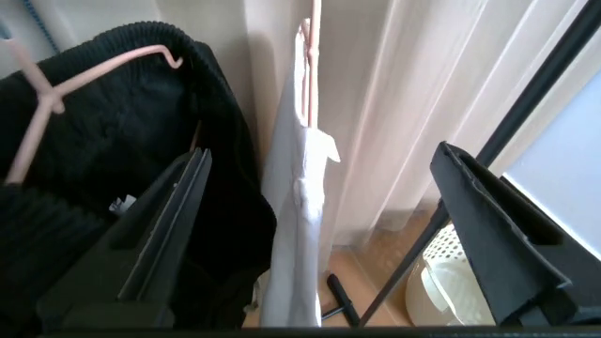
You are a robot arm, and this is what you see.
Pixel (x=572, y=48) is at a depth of 0.219 m.
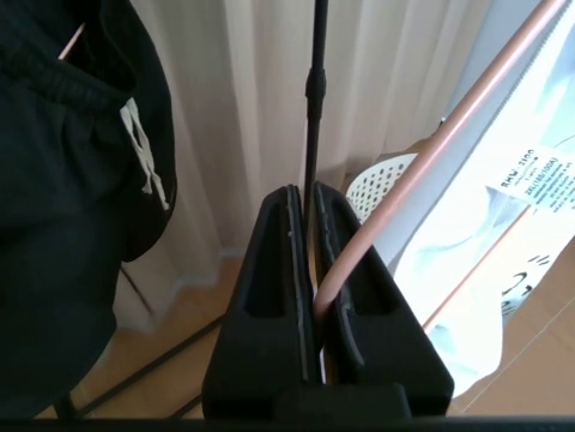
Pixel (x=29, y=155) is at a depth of 0.324 m.
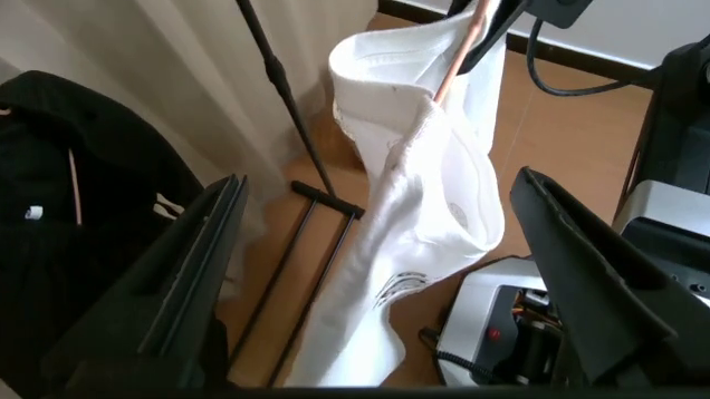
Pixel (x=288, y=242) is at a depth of 1.384 m.
